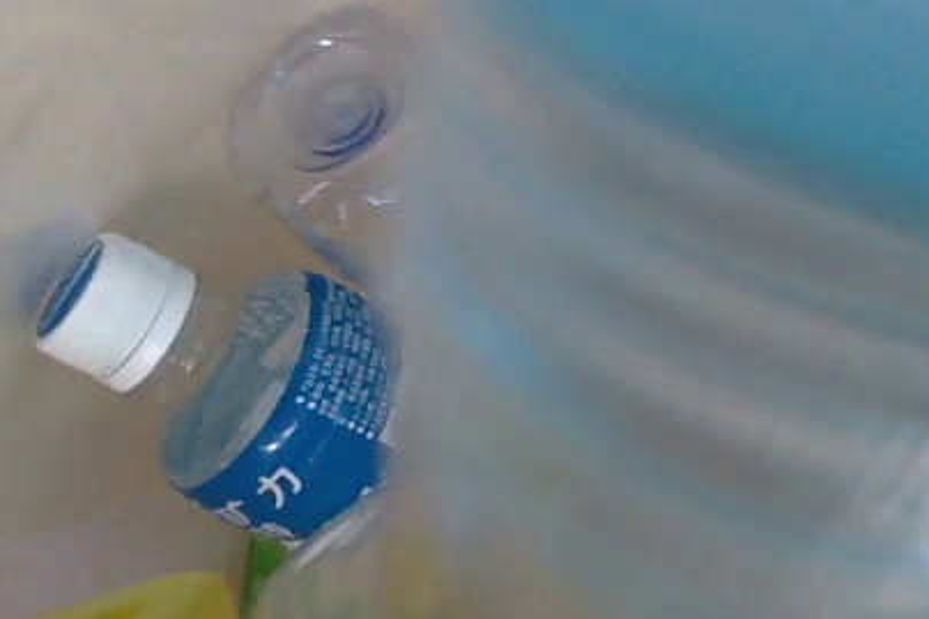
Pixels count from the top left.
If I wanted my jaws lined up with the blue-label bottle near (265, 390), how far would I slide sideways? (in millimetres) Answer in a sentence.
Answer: Centering the tool tip on the blue-label bottle near (265, 390) calls for a sideways translation of 63 millimetres left.
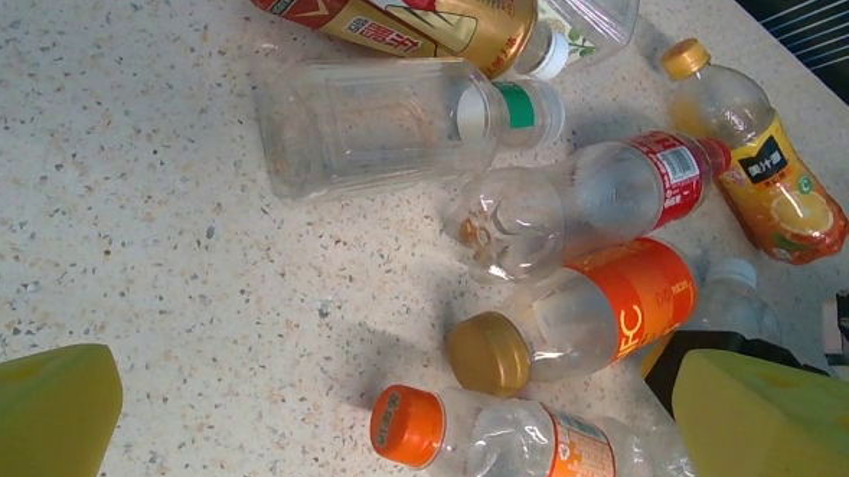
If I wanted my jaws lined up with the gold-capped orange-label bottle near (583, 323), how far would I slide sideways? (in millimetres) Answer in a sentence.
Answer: Centering the tool tip on the gold-capped orange-label bottle near (583, 323) calls for a sideways translation of 93 millimetres right.
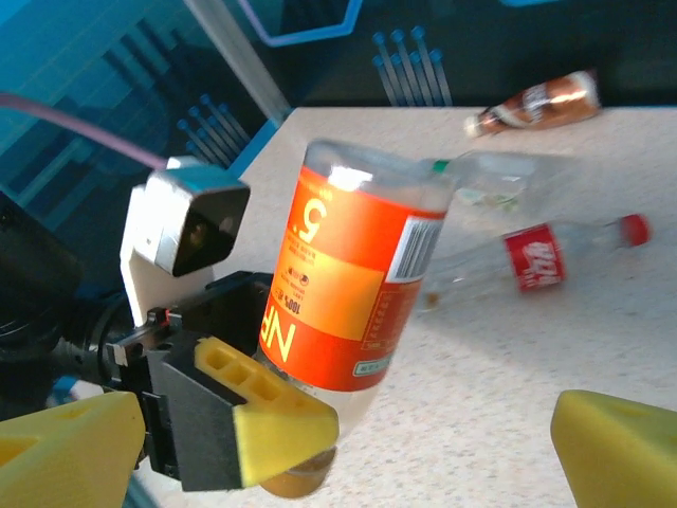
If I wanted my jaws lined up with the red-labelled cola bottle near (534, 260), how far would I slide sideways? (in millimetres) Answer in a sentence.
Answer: Centering the tool tip on the red-labelled cola bottle near (534, 260) calls for a sideways translation of 186 millimetres right.
